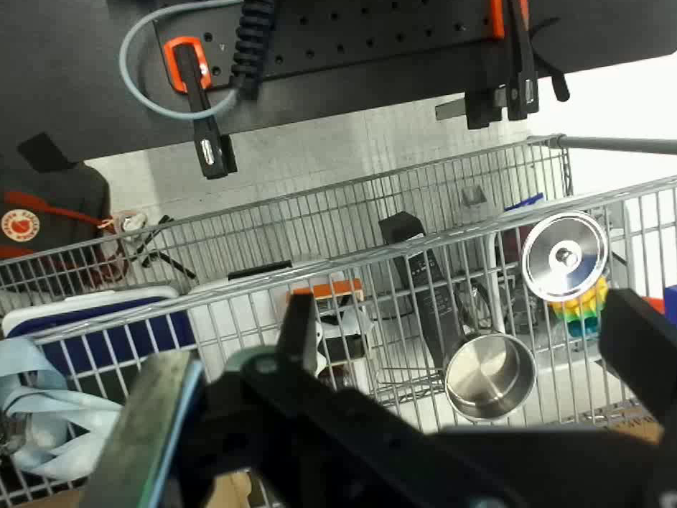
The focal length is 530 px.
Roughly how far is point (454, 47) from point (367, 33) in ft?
0.24

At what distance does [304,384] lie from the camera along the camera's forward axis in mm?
114

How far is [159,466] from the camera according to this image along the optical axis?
0.282 ft

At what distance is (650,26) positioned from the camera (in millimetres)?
441

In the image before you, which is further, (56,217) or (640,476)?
(56,217)

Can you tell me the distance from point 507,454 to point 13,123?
47.0 cm

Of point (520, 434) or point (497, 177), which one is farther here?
point (497, 177)

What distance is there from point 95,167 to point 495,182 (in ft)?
3.00

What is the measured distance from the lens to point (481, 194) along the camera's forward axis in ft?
3.82

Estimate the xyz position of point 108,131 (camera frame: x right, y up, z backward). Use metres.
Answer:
(-0.187, 0.100, -0.440)

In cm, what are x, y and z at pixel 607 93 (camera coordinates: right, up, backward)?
(65.7, 39.2, -125.9)

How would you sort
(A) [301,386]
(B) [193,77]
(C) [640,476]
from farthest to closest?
(B) [193,77], (A) [301,386], (C) [640,476]

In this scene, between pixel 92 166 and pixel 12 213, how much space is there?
18.9 cm

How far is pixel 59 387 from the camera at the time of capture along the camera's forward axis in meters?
0.52

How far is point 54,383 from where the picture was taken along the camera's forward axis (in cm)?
52.0

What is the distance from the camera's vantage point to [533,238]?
523 millimetres

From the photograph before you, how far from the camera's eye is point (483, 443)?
94mm

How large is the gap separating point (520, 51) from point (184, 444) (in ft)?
1.33

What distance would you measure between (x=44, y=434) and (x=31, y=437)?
0.039ft

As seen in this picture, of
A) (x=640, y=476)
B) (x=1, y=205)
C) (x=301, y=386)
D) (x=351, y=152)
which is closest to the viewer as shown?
(x=640, y=476)

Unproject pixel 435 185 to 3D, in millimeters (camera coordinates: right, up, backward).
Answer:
(230, 164, -1238)

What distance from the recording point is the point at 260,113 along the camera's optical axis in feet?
1.43

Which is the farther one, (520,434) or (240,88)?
(240,88)
